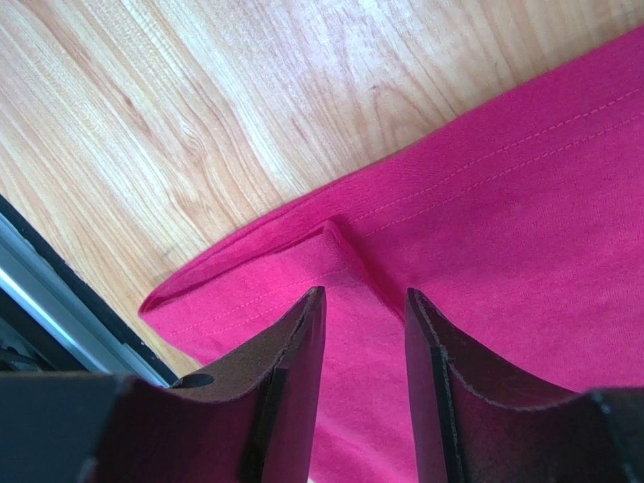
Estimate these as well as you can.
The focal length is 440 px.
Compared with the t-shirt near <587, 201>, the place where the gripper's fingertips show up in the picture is lower.
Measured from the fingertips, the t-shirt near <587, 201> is 0.078 m away.
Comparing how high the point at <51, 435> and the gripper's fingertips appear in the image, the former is lower.
